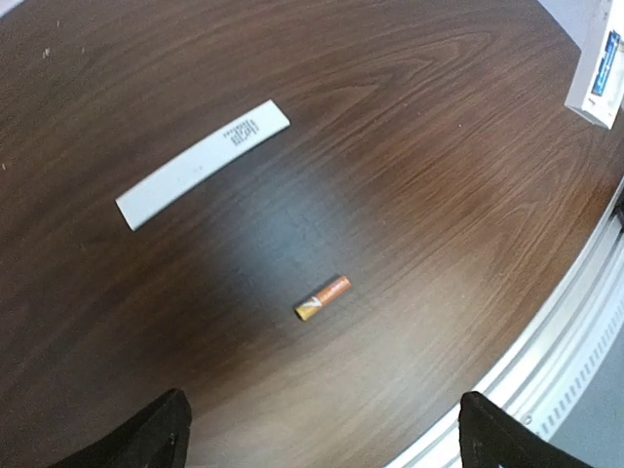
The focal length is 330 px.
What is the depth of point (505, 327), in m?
0.261
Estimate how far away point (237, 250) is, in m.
0.235
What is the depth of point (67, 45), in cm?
24.1
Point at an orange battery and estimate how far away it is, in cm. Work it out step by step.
Position in the image: (315, 302)
Edge pixels: (299, 315), (347, 280)
Apparent size = sqrt((347 - 299)^2 + (315 - 280)^2) = 59 px
Real size ≈ 4.3 cm
Depth = focal length * real size / apparent size = 330 * 4.3 / 59 = 24.1 cm
